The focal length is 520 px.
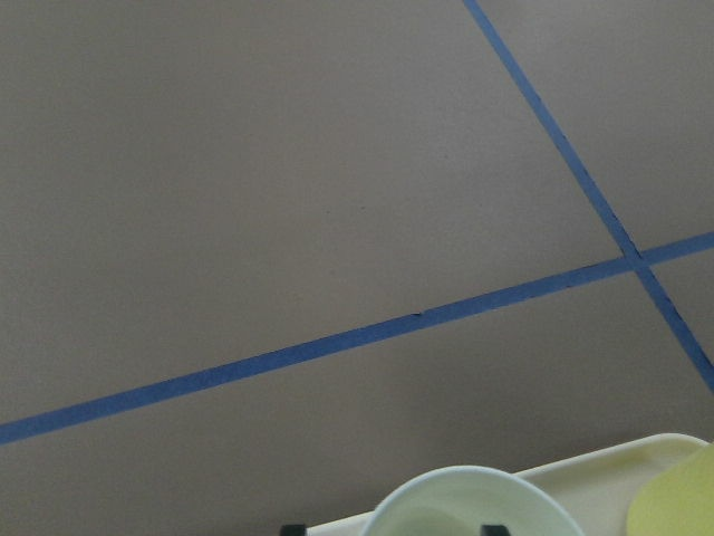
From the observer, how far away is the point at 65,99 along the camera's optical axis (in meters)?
0.35

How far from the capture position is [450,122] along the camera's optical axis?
13.87 inches

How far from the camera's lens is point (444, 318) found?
28.2 cm

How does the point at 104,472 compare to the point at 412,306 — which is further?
the point at 412,306

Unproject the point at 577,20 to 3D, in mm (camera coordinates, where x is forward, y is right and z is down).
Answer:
(409, 174, -198)

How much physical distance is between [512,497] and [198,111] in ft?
0.98

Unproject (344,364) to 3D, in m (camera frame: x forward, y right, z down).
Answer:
(0.268, -0.007, 0.048)

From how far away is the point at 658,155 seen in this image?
34.3cm

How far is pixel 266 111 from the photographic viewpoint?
1.157 feet

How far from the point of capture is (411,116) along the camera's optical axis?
1.160 feet

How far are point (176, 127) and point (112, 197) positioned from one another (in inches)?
2.53

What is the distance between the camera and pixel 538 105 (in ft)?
1.19

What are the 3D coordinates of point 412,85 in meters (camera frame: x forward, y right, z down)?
(0.369, 0.039, -0.132)

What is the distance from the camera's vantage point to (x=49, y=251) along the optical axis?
0.971ft

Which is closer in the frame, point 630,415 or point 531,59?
point 630,415

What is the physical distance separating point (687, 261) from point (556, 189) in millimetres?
86

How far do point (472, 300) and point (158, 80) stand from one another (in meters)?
0.26

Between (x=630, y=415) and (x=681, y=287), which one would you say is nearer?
(x=630, y=415)

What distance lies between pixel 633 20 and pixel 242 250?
1.178ft

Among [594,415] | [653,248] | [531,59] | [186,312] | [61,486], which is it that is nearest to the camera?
[61,486]

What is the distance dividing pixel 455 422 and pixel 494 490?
0.164 ft

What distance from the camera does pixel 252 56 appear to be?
0.38 m

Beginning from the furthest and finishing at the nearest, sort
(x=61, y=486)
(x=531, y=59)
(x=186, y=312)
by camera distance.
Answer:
(x=531, y=59), (x=186, y=312), (x=61, y=486)
